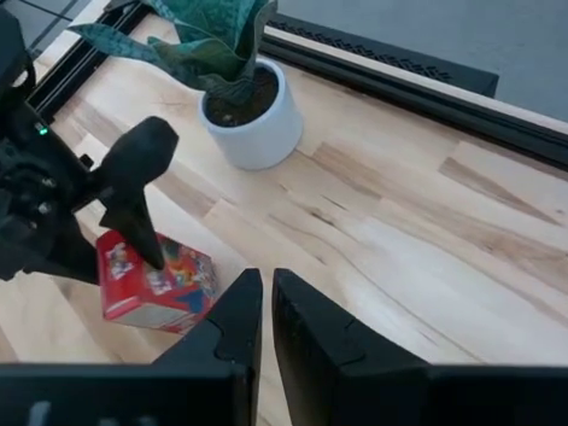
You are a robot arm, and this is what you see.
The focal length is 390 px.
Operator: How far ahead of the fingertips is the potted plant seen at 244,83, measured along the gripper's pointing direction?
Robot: 30.0 cm.
